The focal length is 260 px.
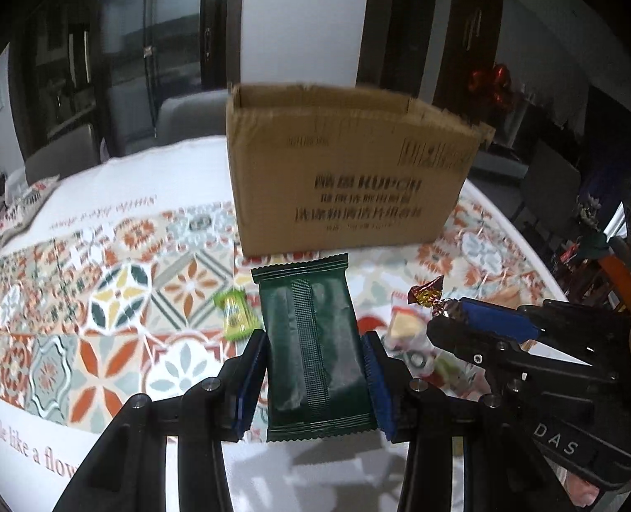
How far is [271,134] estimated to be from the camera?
164 mm

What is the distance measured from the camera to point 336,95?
0.888ft

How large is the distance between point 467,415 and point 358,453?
4.61 inches

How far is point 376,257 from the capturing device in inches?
10.76

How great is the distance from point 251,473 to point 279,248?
202 mm

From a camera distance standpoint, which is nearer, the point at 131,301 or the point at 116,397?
the point at 116,397

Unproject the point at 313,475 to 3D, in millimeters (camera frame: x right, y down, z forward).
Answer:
(-1, 148, 125)

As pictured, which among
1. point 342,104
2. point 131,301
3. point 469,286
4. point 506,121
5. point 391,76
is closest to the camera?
point 131,301

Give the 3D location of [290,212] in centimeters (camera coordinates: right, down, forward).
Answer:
(-2.2, -3.8, 22.1)

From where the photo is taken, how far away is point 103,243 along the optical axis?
0.262 metres

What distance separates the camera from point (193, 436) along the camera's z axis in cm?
5.1

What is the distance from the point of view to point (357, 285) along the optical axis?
24.4cm

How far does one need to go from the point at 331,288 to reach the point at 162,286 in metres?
0.190

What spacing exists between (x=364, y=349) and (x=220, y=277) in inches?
6.84

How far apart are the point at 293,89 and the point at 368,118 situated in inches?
5.80

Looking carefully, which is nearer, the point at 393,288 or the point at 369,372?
the point at 369,372

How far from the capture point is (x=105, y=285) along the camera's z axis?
0.707ft

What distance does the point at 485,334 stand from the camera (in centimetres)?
10.2

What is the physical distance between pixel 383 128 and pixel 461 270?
0.638 ft

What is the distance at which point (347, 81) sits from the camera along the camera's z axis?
1105 mm

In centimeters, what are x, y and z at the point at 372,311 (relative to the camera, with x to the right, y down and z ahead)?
(5.2, 5.0, 22.5)

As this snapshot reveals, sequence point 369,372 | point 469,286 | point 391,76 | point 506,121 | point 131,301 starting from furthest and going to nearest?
point 391,76 → point 506,121 → point 469,286 → point 131,301 → point 369,372
